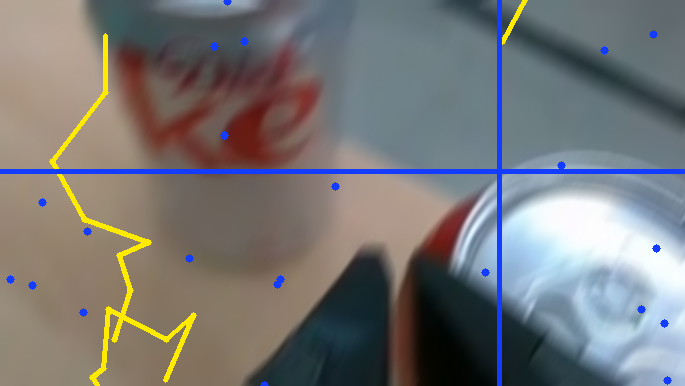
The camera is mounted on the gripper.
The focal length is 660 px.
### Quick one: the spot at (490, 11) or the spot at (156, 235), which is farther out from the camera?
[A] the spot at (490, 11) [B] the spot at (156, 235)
A

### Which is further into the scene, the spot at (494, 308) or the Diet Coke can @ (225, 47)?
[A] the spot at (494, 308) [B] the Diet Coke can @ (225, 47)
B

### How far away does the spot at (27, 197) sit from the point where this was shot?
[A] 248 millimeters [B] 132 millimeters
A

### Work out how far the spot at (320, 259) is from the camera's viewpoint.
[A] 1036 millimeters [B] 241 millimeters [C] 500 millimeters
B

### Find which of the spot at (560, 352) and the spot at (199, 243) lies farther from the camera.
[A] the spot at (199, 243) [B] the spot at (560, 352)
A

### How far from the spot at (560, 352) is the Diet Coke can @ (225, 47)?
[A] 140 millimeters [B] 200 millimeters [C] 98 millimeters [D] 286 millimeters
C

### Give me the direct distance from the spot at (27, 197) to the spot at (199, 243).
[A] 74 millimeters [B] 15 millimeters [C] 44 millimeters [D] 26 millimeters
A

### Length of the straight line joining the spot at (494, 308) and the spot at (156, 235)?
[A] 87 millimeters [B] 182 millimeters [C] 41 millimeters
B

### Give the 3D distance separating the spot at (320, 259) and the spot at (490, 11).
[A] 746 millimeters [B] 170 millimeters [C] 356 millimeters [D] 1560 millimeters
D

